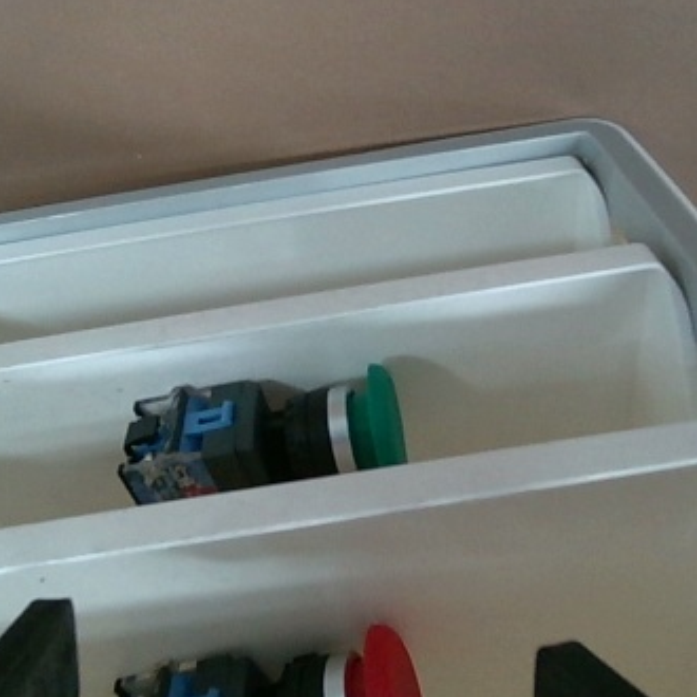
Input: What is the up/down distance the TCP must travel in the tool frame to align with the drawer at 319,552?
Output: 1.2 centimeters up relative to the gripper axis.
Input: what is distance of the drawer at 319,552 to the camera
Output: Maybe 18.6 centimeters.
